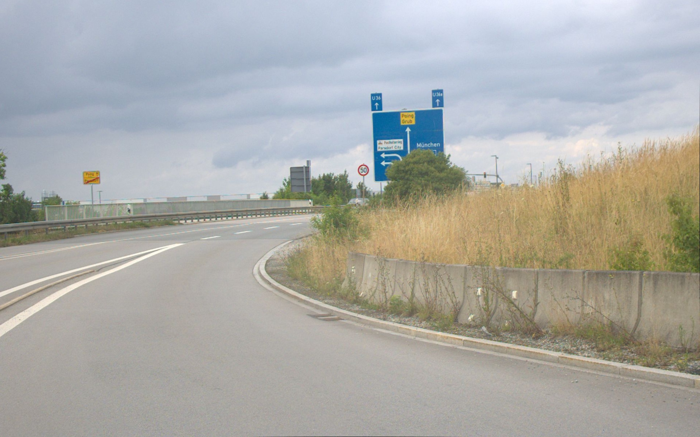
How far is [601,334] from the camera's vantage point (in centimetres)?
1285

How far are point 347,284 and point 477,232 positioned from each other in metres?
2.86

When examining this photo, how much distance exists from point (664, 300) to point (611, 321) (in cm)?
69

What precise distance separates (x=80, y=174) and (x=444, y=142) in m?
18.1

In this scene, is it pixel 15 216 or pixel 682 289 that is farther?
pixel 15 216

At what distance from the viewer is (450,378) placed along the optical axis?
1114cm

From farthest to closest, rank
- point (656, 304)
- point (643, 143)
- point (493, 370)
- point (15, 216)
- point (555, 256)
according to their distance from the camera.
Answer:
point (15, 216), point (643, 143), point (555, 256), point (656, 304), point (493, 370)

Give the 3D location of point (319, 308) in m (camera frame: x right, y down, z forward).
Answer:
(-0.47, 1.56, 20.85)

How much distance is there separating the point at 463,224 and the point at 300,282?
170 inches

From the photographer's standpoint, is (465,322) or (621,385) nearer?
(621,385)

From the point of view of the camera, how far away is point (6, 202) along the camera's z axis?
61.8 metres

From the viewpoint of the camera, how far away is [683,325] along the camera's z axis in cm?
1221

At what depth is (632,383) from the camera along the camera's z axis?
1053 centimetres

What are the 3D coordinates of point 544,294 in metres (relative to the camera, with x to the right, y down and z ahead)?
(2.29, 0.93, 14.57)

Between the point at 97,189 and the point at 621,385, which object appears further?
the point at 97,189

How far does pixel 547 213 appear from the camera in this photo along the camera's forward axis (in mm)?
22365

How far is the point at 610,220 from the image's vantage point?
63.8ft

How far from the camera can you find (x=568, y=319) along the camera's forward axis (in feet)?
44.5

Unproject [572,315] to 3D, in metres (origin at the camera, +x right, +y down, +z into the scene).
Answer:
(2.45, 1.10, 13.63)

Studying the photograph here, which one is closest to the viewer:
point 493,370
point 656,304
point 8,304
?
point 493,370

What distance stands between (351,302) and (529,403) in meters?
11.2

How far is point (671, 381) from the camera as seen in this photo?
10477 mm

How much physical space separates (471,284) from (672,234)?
9.74 ft
